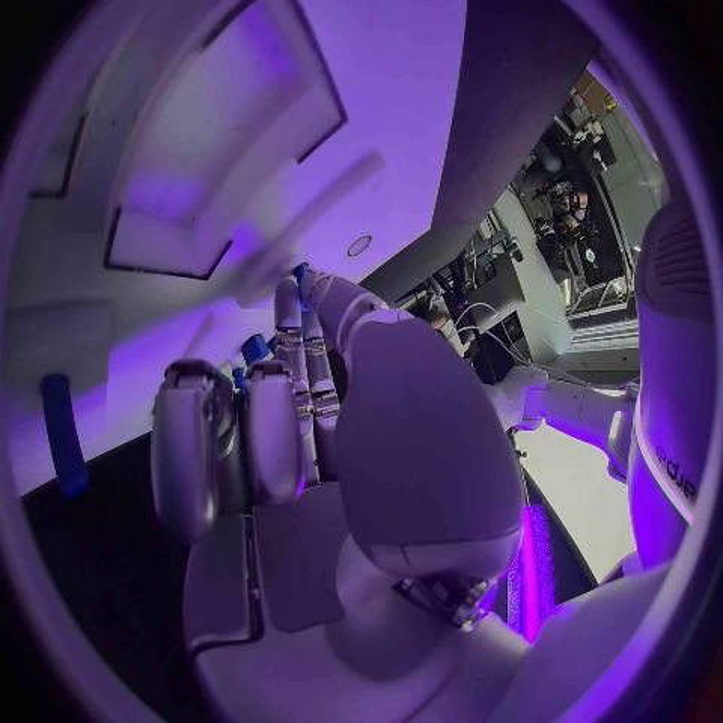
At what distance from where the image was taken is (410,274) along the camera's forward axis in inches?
16.47

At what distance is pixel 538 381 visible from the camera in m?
0.334

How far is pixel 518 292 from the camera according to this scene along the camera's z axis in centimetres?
111.6

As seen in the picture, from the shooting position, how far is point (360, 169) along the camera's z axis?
8.7cm

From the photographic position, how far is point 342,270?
180 millimetres

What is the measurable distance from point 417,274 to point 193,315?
1.528 feet

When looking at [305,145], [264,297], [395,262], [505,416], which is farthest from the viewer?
[505,416]

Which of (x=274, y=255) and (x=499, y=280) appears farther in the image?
(x=499, y=280)

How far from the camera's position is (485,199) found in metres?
0.234

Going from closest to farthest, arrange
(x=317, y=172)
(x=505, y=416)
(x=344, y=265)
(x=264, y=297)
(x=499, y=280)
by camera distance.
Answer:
(x=317, y=172), (x=264, y=297), (x=344, y=265), (x=505, y=416), (x=499, y=280)

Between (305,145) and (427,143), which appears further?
(427,143)

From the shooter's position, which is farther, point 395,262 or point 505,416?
point 505,416

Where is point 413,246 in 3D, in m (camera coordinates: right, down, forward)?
(0.080, -0.127, 0.259)

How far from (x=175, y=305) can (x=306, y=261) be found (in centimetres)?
8.4

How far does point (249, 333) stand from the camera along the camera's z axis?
0.166 m

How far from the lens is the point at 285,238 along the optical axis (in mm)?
99

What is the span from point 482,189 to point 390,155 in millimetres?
201

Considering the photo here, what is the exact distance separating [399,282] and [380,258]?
0.719ft

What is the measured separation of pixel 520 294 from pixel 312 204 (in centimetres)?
158.0

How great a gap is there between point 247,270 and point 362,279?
0.550 ft

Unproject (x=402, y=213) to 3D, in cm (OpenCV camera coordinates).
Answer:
(4.1, -10.2, 15.5)

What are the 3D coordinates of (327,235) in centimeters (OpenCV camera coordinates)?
(-1.7, -6.2, 11.6)

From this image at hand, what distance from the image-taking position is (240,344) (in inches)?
6.73
